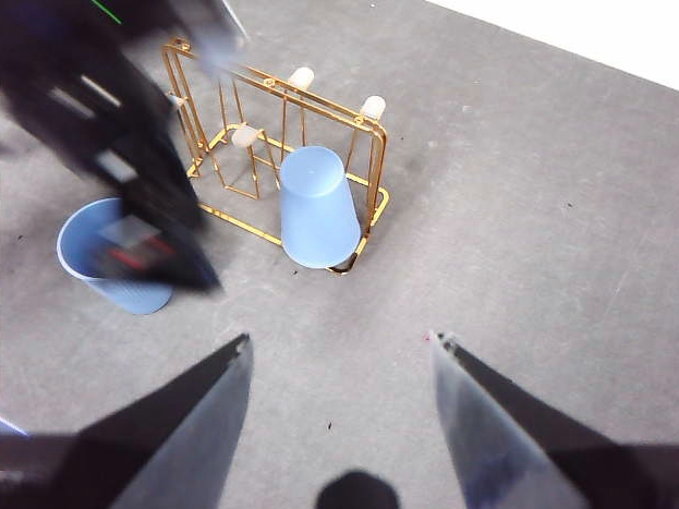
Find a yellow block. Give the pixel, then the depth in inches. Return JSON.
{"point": null, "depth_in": null}

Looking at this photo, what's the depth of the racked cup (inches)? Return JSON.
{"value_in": 16.5}

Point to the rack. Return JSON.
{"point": [302, 76]}

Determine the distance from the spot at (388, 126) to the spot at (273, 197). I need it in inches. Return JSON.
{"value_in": 7.3}

